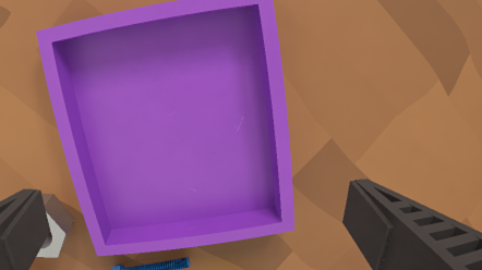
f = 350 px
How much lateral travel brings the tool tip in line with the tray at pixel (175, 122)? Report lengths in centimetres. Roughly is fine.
Approximately 1 centimetre to the left.

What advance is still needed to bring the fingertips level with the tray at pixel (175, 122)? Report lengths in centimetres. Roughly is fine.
11 centimetres more.

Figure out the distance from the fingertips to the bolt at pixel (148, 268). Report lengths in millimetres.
149 millimetres from the fingertips.

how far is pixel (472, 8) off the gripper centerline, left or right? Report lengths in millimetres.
Something like 197 millimetres to the right.

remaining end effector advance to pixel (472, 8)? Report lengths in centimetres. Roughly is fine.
Something like 11 centimetres.

